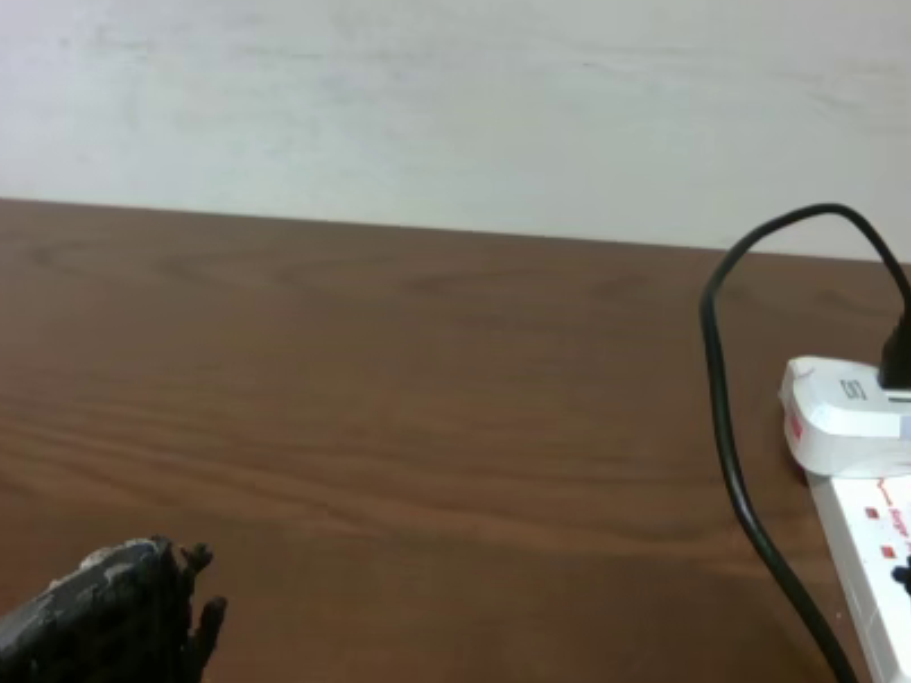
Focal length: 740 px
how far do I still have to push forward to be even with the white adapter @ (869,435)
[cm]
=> Around 19.9 centimetres.
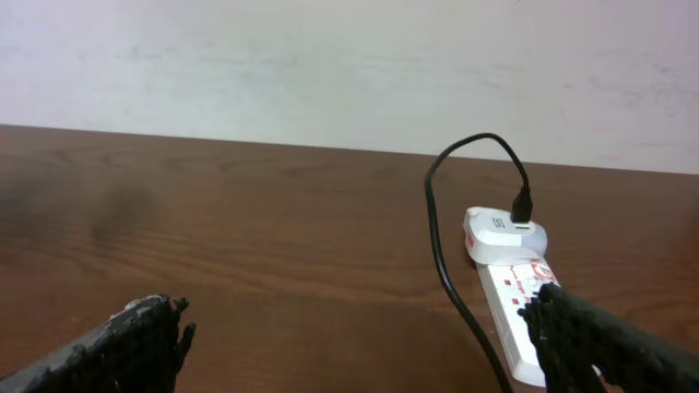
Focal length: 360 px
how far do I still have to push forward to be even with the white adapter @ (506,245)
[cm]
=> Around 19.9 centimetres.
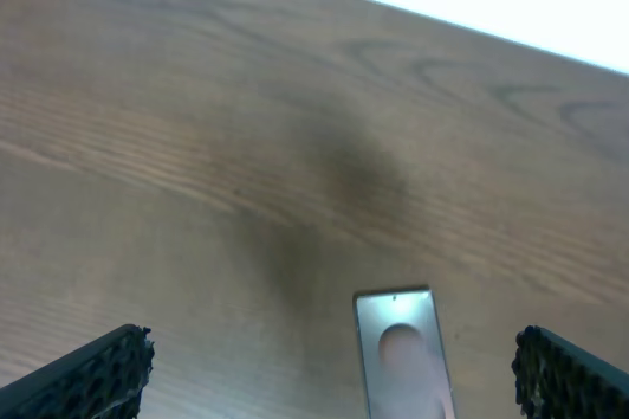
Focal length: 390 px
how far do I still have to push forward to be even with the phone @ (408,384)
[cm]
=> Around 16.4 centimetres.
